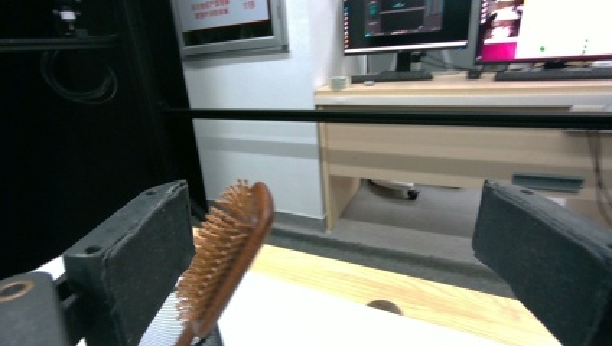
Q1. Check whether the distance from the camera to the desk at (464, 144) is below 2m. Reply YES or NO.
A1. YES

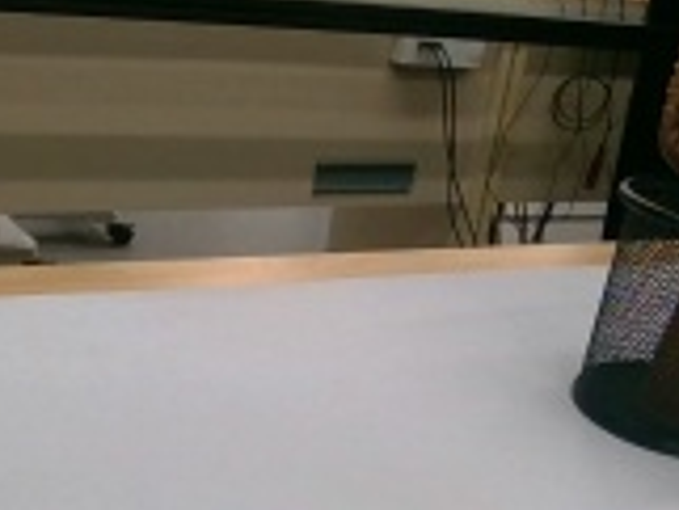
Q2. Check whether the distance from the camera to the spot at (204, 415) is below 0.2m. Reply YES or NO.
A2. NO

